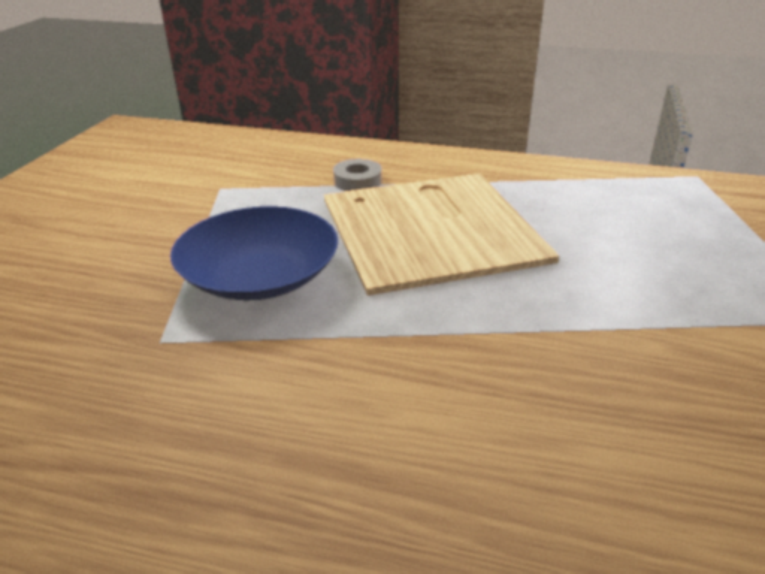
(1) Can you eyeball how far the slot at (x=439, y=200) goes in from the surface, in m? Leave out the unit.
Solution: 0.006
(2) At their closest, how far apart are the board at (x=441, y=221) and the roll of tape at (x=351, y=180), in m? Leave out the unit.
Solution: 0.010
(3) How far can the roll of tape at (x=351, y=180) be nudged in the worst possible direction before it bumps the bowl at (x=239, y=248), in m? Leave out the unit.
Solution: 0.130
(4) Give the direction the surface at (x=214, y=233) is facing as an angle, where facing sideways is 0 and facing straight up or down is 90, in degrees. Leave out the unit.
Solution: 40
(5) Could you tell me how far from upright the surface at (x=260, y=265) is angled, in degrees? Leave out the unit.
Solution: 90
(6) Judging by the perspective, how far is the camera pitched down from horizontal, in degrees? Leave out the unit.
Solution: 35
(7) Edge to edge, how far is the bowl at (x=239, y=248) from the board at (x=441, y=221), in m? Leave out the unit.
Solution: 0.028
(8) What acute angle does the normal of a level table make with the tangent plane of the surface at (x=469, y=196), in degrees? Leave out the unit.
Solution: 90
